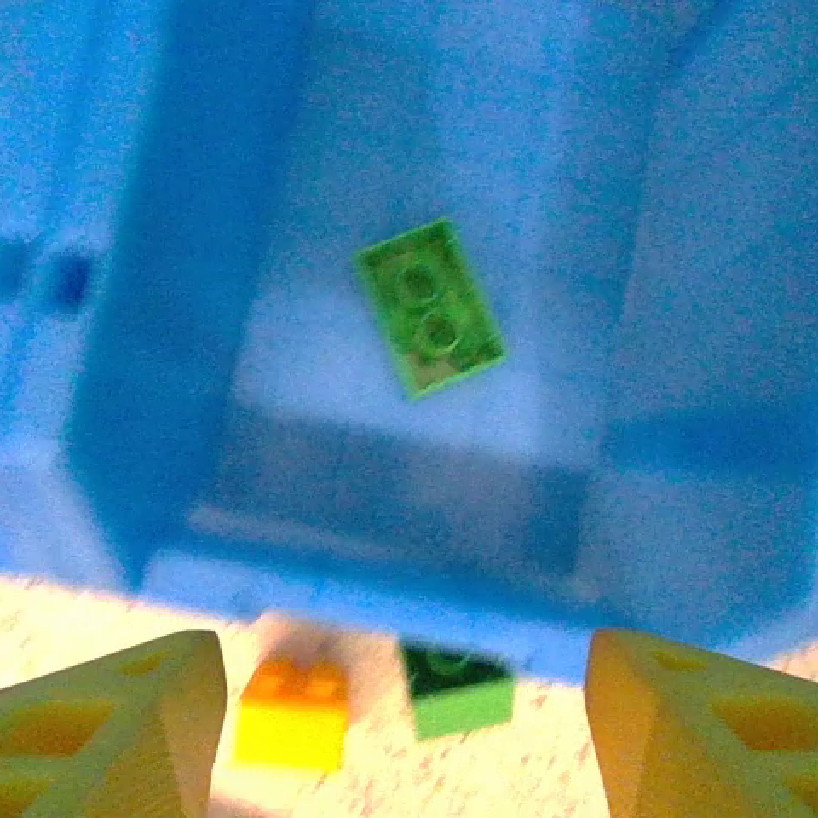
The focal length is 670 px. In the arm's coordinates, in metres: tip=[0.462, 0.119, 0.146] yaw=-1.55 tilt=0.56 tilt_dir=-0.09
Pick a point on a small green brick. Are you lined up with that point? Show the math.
Small green brick: at (455, 691)
Going straight down, the gripper lands at: (383, 584)
Offset right in the picture ≈ 0.022 m
Offset up in the picture ≈ -0.035 m
Picture right, in the arm's axes = (cos(yaw), sin(yaw)) = (cos(-1.55), sin(-1.55)) = (0.021, -1.000)
Picture up, in the arm's axes = (-sin(yaw), cos(yaw)) = (1.000, 0.021)
Move = offset right · picture right + offset up · picture up = 0.022 · (0.021, -1.000) + (-0.035) · (1.000, 0.021) = (-0.035, -0.023) m
Target = tip + move = (0.462, 0.119) + (-0.035, -0.023) = (0.427, 0.096) m
Length of the move = √((-0.035)² + (-0.023)²) = 0.042 m
Lined up (within 0.02 m)? 0.042 ≥ 0.02, so no
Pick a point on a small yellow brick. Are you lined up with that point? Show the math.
Small yellow brick: at (293, 713)
Going straight down, the gripper lands at: (383, 584)
Offset right in the picture ≈ -0.025 m
Offset up in the picture ≈ -0.039 m
Picture right, in the arm's axes = (cos(yaw), sin(yaw)) = (cos(-1.55), sin(-1.55)) = (0.021, -1.000)
Picture up, in the arm's axes = (-sin(yaw), cos(yaw)) = (1.000, 0.021)
Move = offset right · picture right + offset up · picture up = -0.025 · (0.021, -1.000) + (-0.039) · (1.000, 0.021) = (-0.040, 0.024) m
Target = tip + move = (0.462, 0.119) + (-0.040, 0.024) = (0.422, 0.143) m
Length of the move = √((-0.040)² + 0.024²) = 0.047 m
Lined up (within 0.02 m)? 0.047 ≥ 0.02, so no
